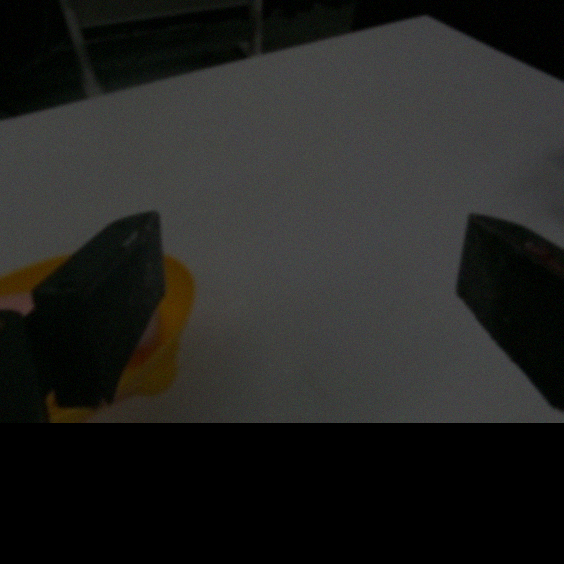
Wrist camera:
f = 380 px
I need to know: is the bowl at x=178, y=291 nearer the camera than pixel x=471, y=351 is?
Yes.

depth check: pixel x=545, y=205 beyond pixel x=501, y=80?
No.

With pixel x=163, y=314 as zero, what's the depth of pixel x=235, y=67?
~23.6 centimeters.

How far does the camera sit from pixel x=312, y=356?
~21.7 centimeters.

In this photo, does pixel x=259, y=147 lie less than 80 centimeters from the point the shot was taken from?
Yes.

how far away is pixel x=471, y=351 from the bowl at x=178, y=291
~17.3 centimeters.

